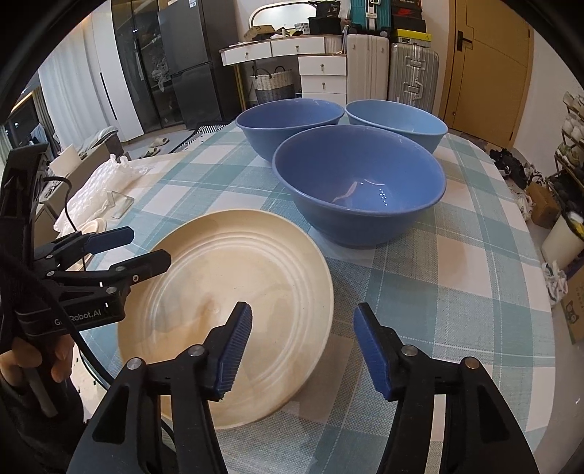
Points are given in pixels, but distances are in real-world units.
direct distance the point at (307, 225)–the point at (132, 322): 22.6 centimeters.
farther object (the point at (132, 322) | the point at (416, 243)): The point at (416, 243).
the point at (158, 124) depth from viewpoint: 209.3 centimeters.
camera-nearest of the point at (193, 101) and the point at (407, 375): The point at (407, 375).
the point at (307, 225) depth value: 27.0 centimeters.
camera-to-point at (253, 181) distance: 33.6 centimeters.
